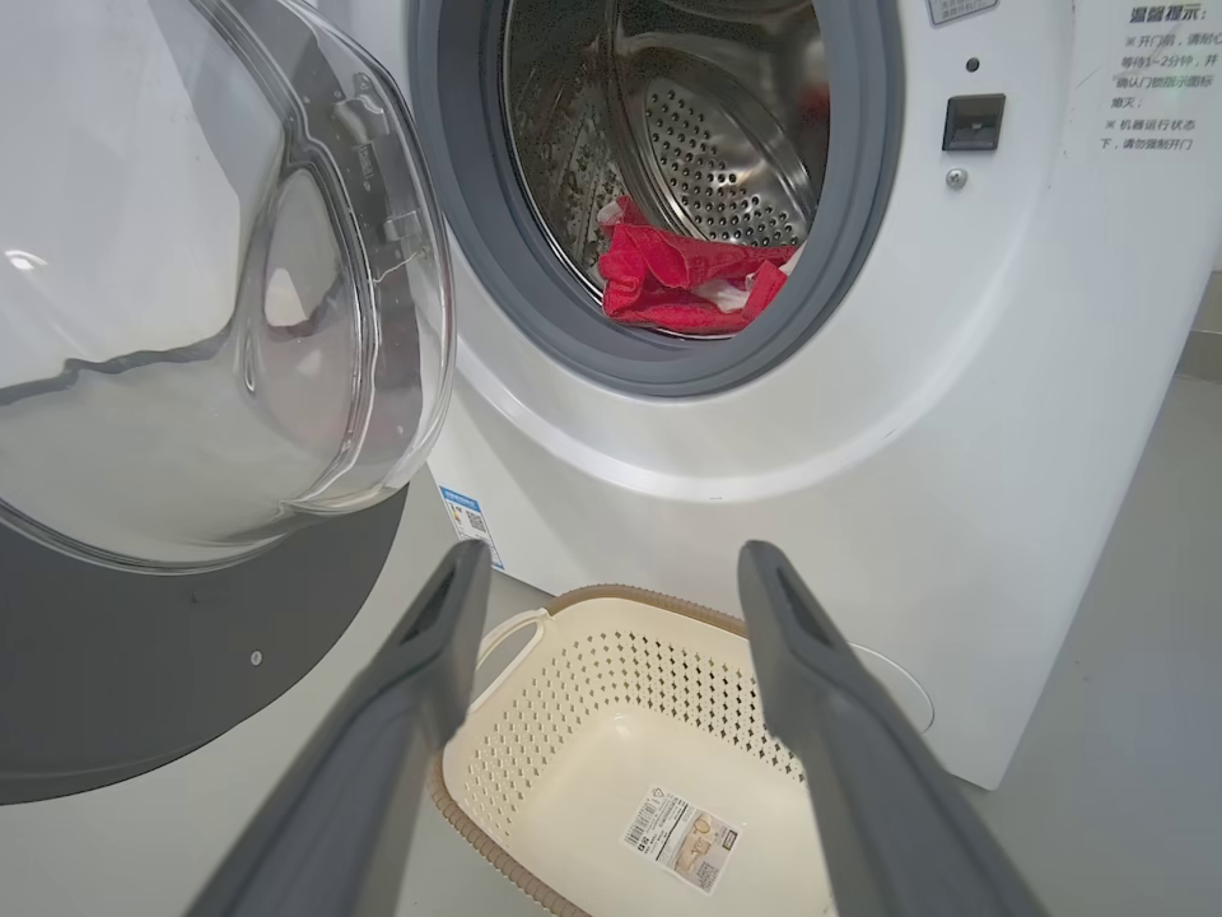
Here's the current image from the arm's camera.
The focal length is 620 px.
- Would you mind estimating how wide the warning sticker located at 676,836 is?
- About 4.6 cm.
- Work out how long the warning sticker located at 676,836 is.
- About 6.9 cm.
- How far back from the lens is the warning sticker located at 676,836?
- About 44.7 cm.
